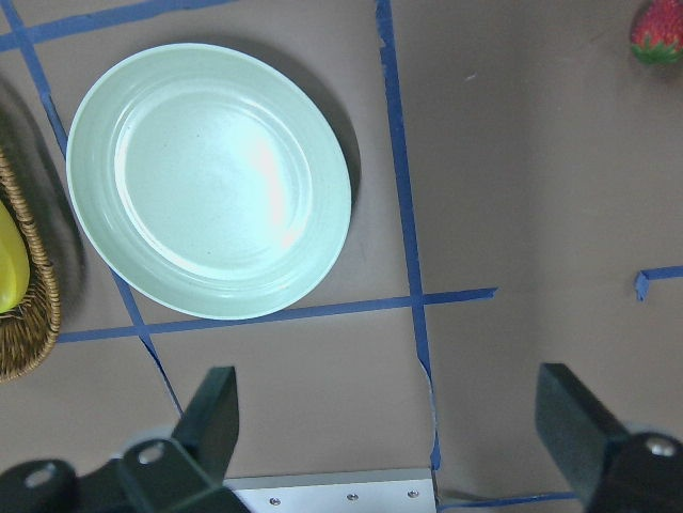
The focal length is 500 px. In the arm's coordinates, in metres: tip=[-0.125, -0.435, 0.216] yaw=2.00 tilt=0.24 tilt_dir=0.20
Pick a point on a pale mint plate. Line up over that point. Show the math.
Pale mint plate: pixel (207, 173)
Going straight down, the gripper lands at: (388, 179)
Error right in the picture ≈ -0.129 m
Error up in the picture ≈ 0.006 m
Picture right, in the arm's axes = (cos(yaw), sin(yaw)) = (cos(2.00), sin(2.00)) = (-0.416, 0.909)
Picture up, in the arm's axes = (-sin(yaw), cos(yaw)) = (-0.909, -0.416)
Move = error right × picture right + error up × picture up = -0.129 × (-0.416, 0.909) + 0.006 × (-0.909, -0.416) = (0.048, -0.120) m
Target = tip + move = (-0.125, -0.435) + (0.048, -0.120) = (-0.077, -0.555) m
Length of the move = √(0.048² + (-0.120)²) = 0.129 m
Lined up before moving (within 0.02 m)? 0.129 ≥ 0.02, so no
